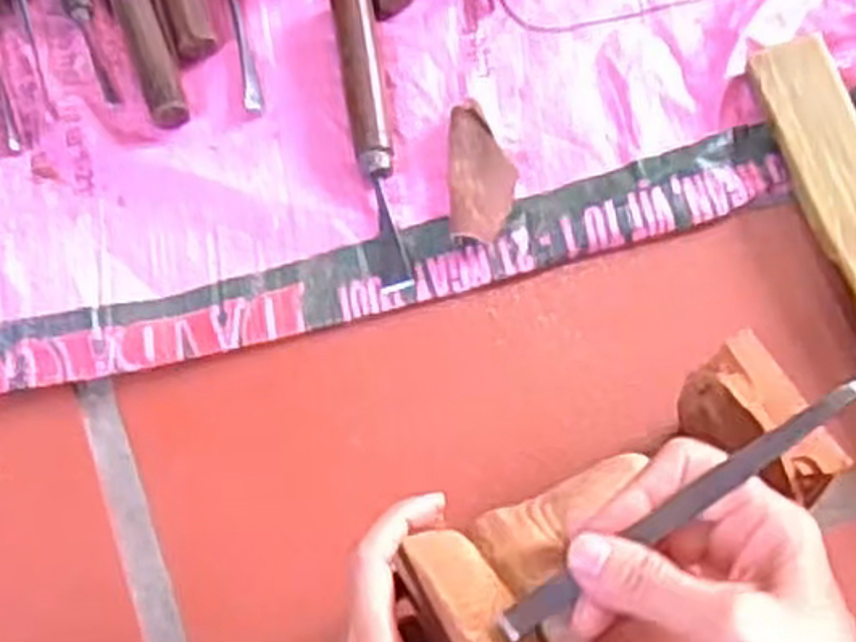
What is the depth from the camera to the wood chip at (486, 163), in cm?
56.1
